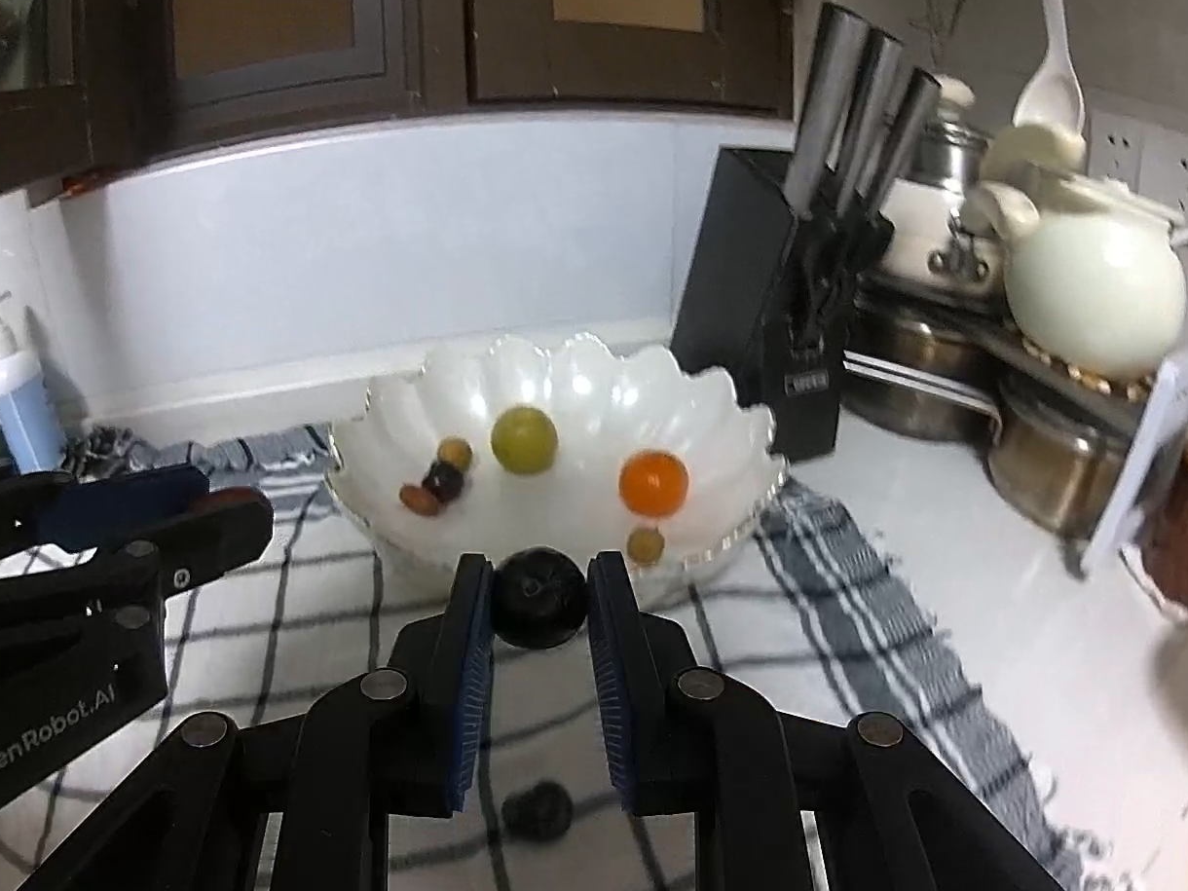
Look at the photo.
Which of the black knife block near <733, 315> or the green fruit near <522, 434> would come nearer the other if slid rightward in the camera's view? Format: JSON Answer: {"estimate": "the green fruit"}
Between the black knife block near <733, 315> and the green fruit near <522, 434>, which has the smaller pixel column number, counting from the image's left edge: the black knife block near <733, 315> or the green fruit near <522, 434>? Format: JSON Answer: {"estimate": "the green fruit"}
